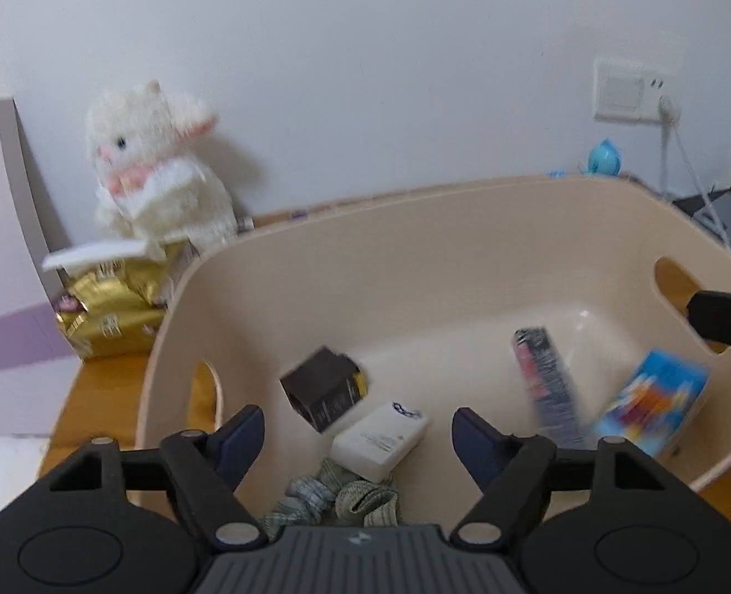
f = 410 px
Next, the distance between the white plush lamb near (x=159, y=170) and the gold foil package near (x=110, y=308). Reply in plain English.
~14.5 cm
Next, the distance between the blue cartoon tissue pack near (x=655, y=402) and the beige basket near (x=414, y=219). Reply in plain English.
~18.5 cm
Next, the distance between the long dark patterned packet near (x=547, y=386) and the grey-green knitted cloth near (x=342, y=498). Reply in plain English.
~14.3 cm
